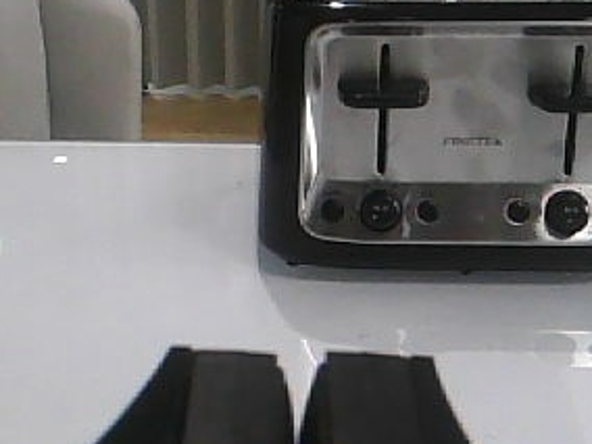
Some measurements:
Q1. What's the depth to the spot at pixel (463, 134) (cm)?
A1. 62.1cm

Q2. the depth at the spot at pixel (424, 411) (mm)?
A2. 103mm

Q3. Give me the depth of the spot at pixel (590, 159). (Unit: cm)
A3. 62.7cm

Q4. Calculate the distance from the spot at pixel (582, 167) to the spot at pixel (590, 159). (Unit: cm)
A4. 0.7cm

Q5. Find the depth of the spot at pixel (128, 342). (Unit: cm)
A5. 57.0cm

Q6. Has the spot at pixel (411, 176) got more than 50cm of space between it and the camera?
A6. Yes

